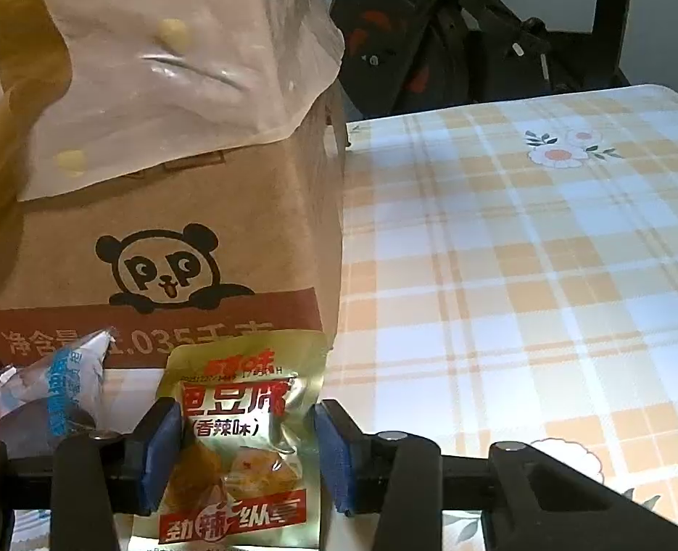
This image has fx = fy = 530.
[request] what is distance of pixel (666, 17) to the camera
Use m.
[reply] 0.917 m.
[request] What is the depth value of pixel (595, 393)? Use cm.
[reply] 16.6 cm.
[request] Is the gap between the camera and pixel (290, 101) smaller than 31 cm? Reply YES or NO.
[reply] YES.
